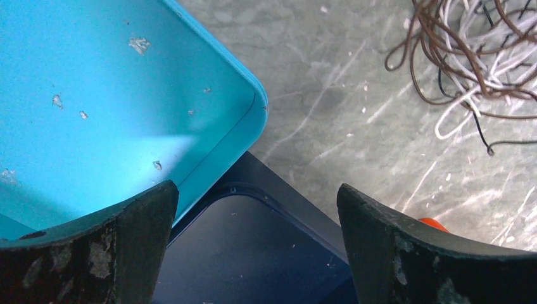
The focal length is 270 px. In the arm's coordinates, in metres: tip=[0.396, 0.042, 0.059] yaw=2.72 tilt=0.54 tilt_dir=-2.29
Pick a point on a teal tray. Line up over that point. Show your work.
Teal tray: pixel (133, 104)
Spot straight below the gripper: (249, 157)
Gap right in the picture ≈ -0.070 m
Gap up in the picture ≈ 0.037 m
Picture right, in the arm's axes = (cos(yaw), sin(yaw)) = (cos(2.72), sin(2.72)) = (-0.912, 0.409)
Picture up, in the arm's axes = (-sin(yaw), cos(yaw)) = (-0.409, -0.912)
Move = gap right × picture right + gap up × picture up = -0.070 × (-0.912, 0.409) + 0.037 × (-0.409, -0.912) = (0.049, -0.062) m
Target = tip + move = (0.396, 0.042) + (0.049, -0.062) = (0.445, -0.020) m
Length of the move = √(0.049² + (-0.062)²) = 0.079 m
Lined up before moving (within 0.02 m)? 0.079 ≥ 0.02, so no
